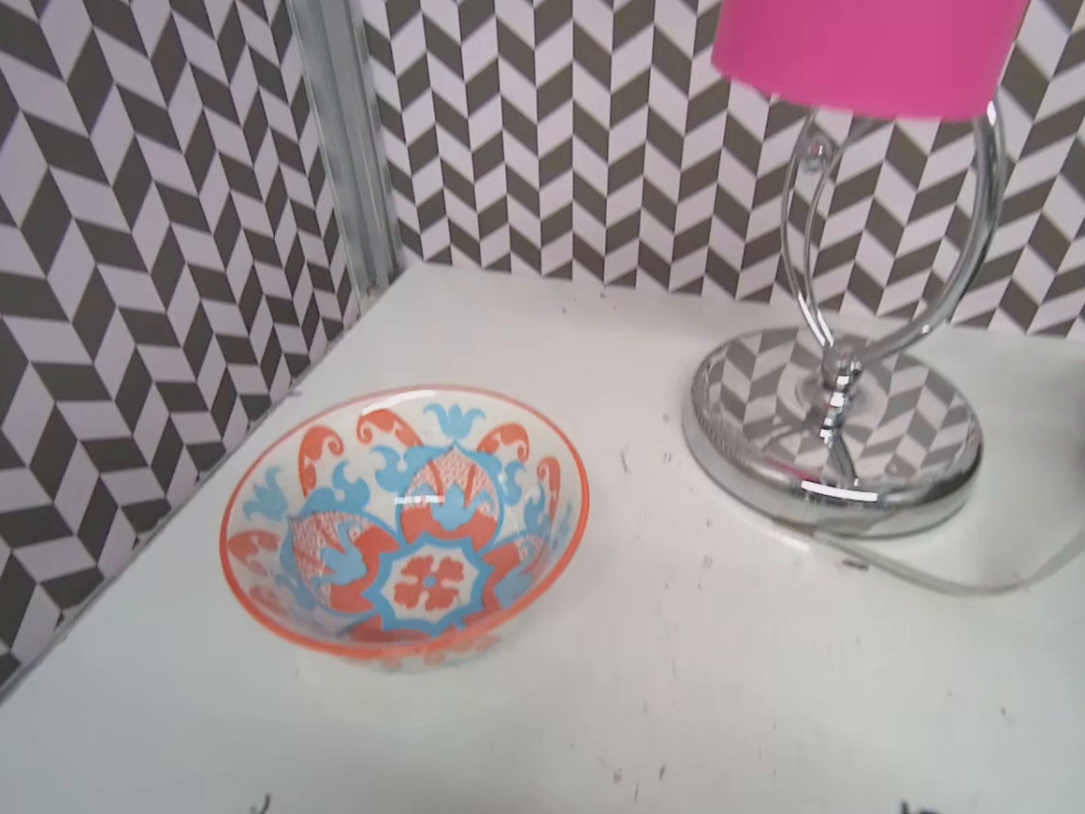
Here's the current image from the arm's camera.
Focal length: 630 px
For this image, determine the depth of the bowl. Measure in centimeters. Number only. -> 26.7
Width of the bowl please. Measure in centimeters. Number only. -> 12.4
